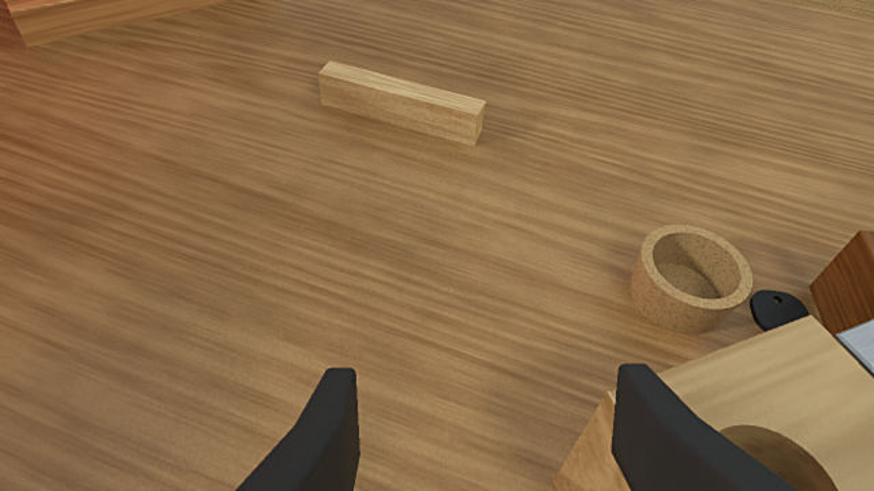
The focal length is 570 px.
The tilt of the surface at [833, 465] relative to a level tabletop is 1 deg.
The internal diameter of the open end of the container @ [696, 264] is 38 millimeters.
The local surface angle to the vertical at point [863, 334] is 89 deg.
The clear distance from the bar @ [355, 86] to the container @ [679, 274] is 113 millimeters.
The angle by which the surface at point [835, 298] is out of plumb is 0 deg.
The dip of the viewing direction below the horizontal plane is 48 deg.
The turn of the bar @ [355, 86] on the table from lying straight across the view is 20 deg.
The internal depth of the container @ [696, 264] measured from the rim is 20 millimeters.
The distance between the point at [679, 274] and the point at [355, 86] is 201 millimeters.
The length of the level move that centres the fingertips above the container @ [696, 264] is 155 millimeters.
